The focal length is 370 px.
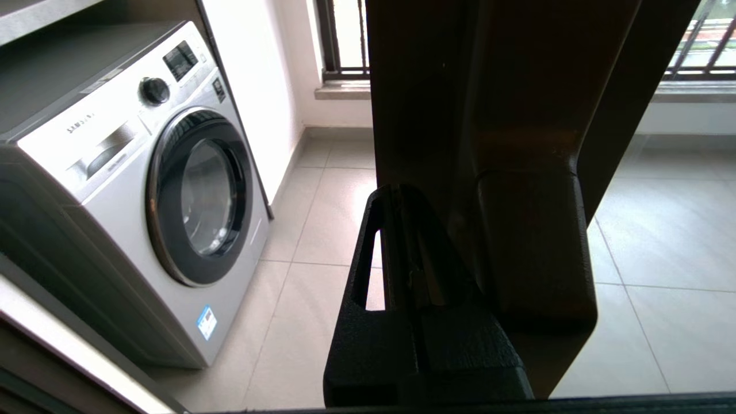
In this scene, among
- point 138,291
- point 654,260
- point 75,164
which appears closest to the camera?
point 75,164

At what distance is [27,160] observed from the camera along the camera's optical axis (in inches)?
24.15

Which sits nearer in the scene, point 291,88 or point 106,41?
point 106,41

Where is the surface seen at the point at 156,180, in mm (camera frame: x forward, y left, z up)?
(827, 488, 67)

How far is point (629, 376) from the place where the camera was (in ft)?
3.313

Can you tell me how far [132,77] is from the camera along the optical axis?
80.3 cm

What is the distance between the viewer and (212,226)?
3.562 feet

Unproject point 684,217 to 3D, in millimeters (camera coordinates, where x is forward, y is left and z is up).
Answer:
(1392, -1217, -29)

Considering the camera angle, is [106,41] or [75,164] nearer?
[75,164]

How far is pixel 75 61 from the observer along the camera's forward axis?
2.703ft

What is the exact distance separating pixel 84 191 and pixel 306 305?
772 millimetres

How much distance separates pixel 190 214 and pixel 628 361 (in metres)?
1.302

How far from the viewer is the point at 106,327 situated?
39.55 inches

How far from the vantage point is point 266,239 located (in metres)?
1.487

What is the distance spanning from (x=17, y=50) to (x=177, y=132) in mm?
462

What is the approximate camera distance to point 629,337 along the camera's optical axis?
1.087 m

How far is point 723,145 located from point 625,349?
126.2 cm

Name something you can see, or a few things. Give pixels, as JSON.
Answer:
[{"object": "raised dark pull handle", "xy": [535, 241]}]
